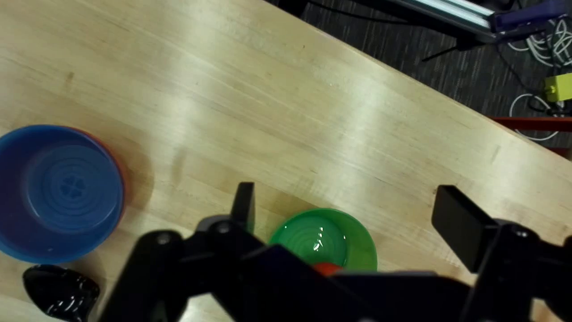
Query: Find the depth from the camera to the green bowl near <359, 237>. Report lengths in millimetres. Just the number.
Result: 371
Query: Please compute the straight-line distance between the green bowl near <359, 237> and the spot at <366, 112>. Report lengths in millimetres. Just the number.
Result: 143
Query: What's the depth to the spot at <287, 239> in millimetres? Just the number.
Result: 369
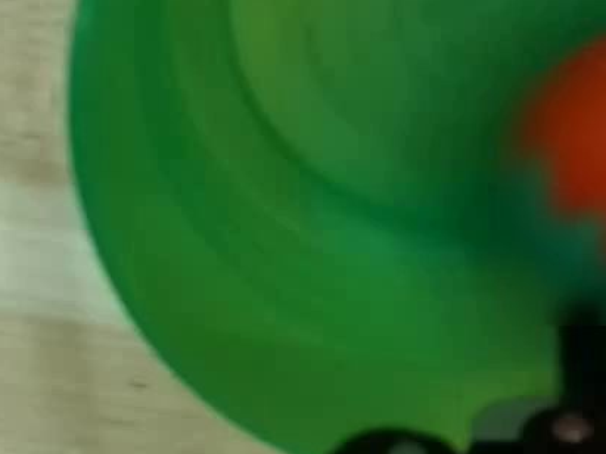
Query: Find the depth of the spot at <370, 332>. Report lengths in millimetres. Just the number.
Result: 190
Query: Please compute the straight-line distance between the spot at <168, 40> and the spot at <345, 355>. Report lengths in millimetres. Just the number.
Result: 59
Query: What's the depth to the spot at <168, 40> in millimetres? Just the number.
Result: 180
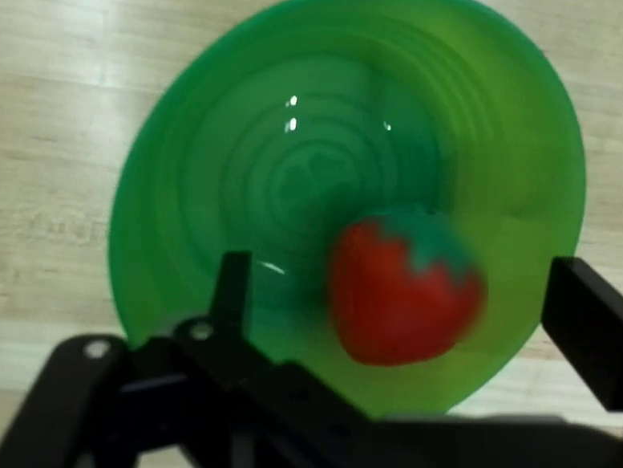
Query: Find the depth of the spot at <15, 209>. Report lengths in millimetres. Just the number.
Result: 181
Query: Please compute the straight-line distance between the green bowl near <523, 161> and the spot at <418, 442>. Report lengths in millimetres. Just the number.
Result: 128
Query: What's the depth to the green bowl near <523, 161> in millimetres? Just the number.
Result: 191
